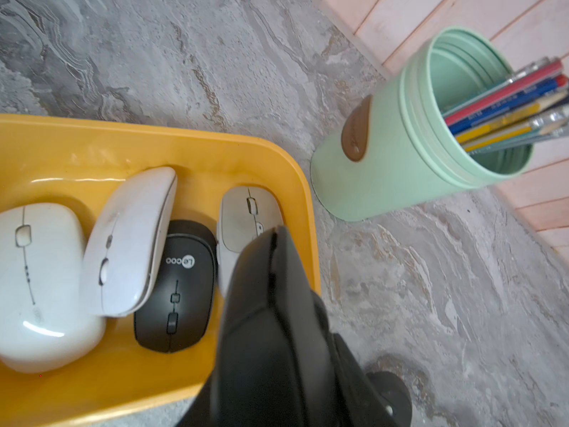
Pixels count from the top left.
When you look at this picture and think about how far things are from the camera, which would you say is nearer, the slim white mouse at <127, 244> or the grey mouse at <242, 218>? The slim white mouse
